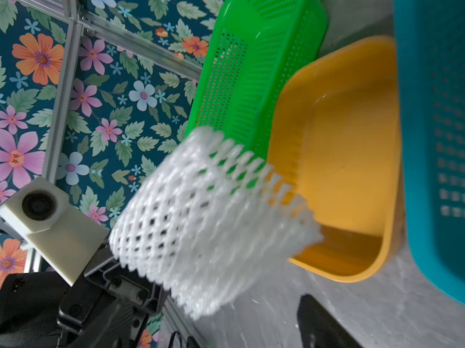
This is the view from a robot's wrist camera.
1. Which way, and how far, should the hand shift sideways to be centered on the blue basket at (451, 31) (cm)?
Right 18.9 centimetres.
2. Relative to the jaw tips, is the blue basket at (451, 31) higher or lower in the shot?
Higher.
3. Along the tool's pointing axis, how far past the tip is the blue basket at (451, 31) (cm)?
13.9 centimetres.
